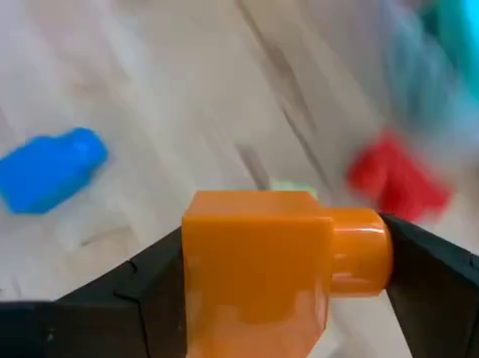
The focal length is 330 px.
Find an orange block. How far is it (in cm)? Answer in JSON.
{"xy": [280, 251], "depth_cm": 7.9}
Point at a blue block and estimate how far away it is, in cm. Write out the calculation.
Location: (41, 173)
Edge pixels: (32, 140), (69, 197)
Size in pixels = sqrt((69 - 32)^2 + (197 - 140)^2) = 68 px
Real size ≈ 4.1 cm
Depth = focal length * real size / size in pixels = 330 * 4.1 / 68 = 19.9 cm
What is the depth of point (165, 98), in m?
0.23
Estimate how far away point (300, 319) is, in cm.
8.4
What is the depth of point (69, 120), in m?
0.23
